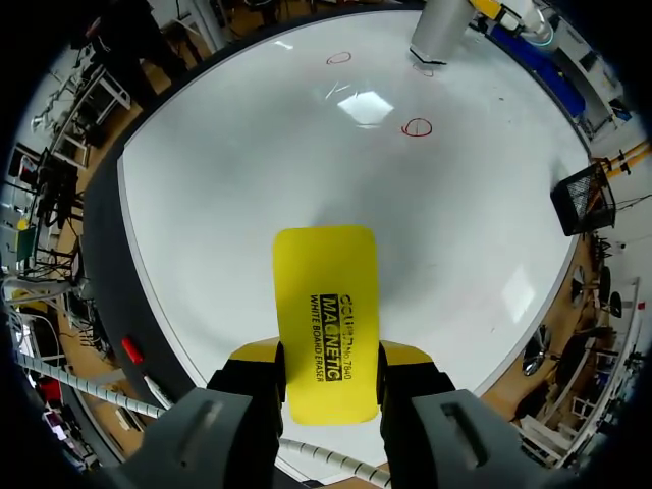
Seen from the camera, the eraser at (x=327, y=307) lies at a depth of 9.3 centimeters.
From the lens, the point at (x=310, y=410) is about 8.4 centimeters away.
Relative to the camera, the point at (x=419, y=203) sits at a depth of 17.7 centimeters.
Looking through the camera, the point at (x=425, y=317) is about 16.5 centimeters away.
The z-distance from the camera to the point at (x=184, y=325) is 16.9 centimeters.
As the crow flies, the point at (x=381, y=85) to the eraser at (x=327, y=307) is 25.5 centimeters.
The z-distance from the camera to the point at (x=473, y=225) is 17.3 centimeters.
